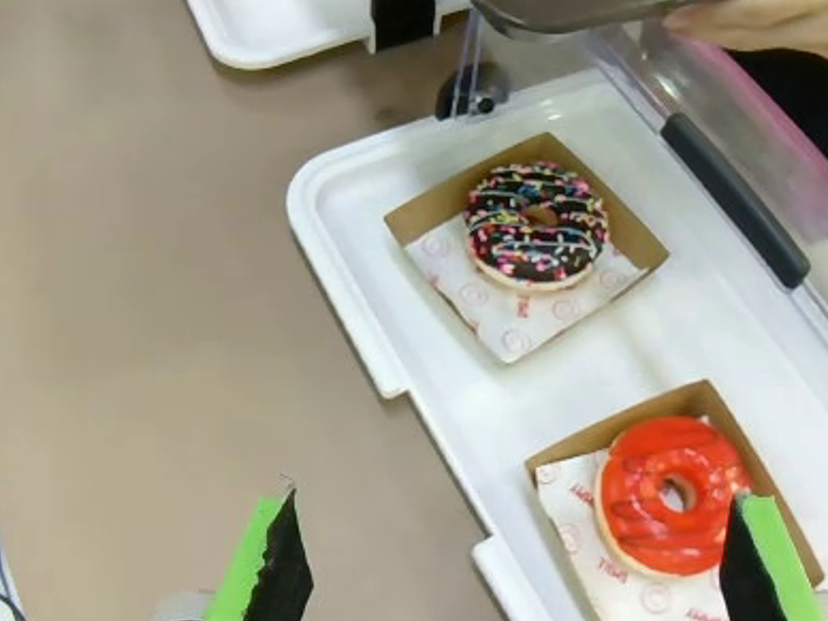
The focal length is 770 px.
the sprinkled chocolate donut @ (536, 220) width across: 9.1 cm.
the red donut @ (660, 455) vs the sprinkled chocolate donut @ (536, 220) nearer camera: The red donut.
